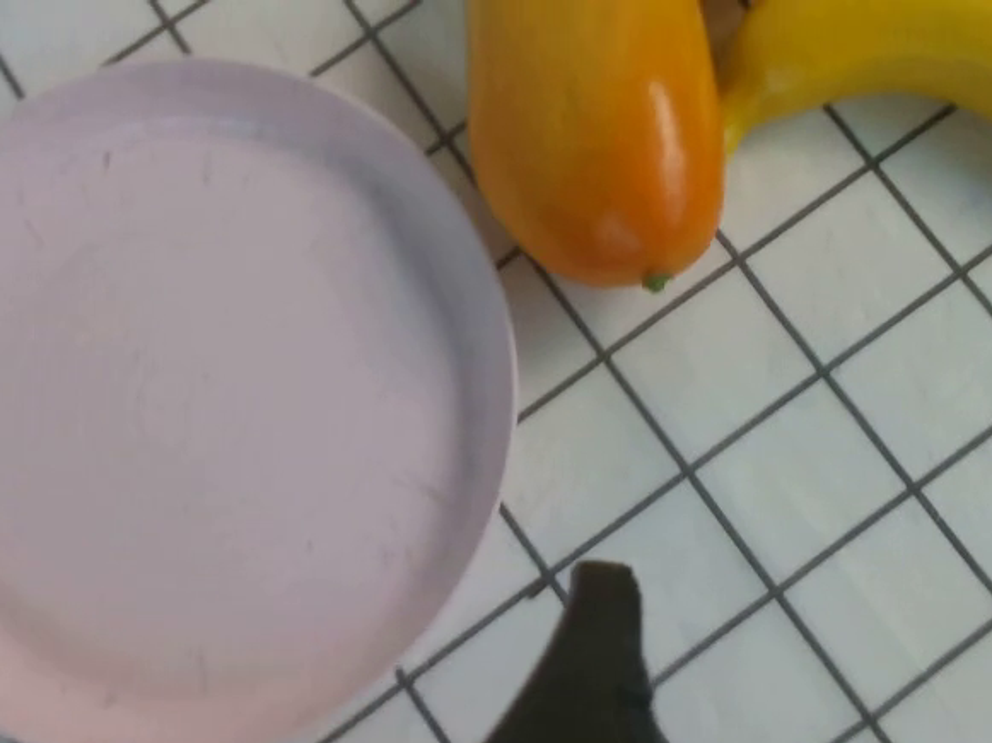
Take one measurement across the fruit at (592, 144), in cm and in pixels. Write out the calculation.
Physical size ~ 6.5 cm
Edge pixels: (470, 144), (723, 144)
Size in pixels = 723 - 470 = 253 px
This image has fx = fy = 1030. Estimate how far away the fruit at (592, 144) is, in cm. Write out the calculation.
Distance from the camera = focal length * physical size / size in pixels = 1030 * 6.5 / 253 = 26.5 cm
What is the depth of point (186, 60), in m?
0.30
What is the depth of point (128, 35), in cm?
32.1
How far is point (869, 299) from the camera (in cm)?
29.3
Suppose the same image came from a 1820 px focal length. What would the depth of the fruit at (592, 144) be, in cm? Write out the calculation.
Distance from the camera = focal length * physical size / size in pixels = 1820 * 6.5 / 253 = 46.8 cm
